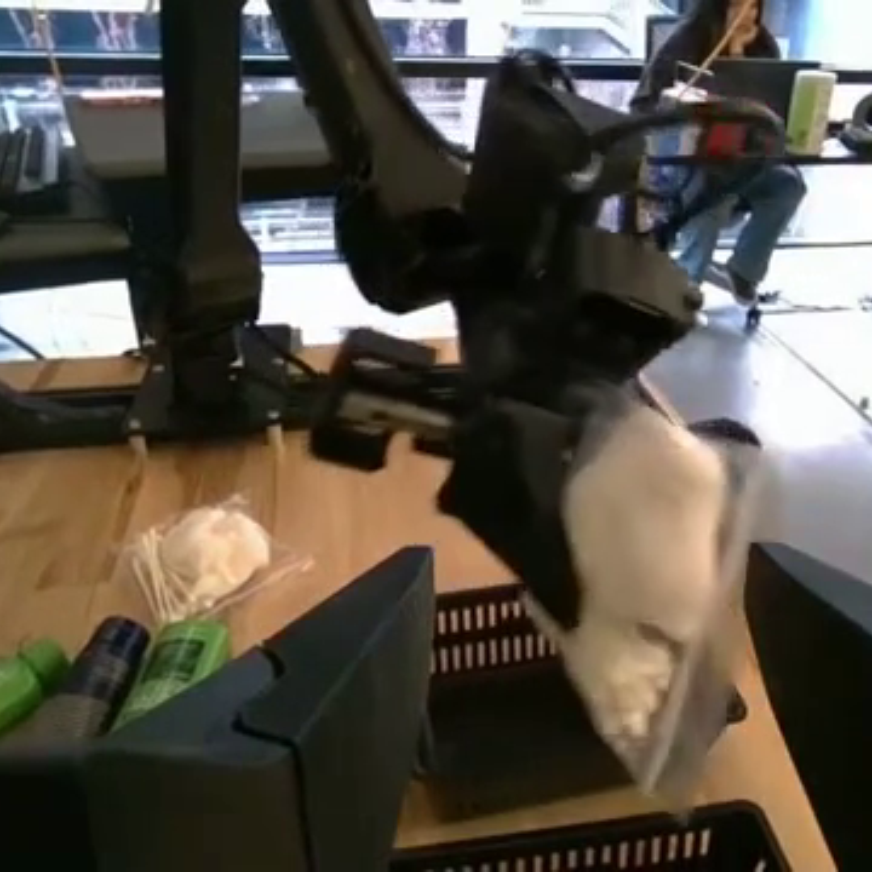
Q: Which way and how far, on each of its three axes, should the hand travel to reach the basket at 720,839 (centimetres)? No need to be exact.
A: 7cm to the right, 20cm down and 14cm forward.
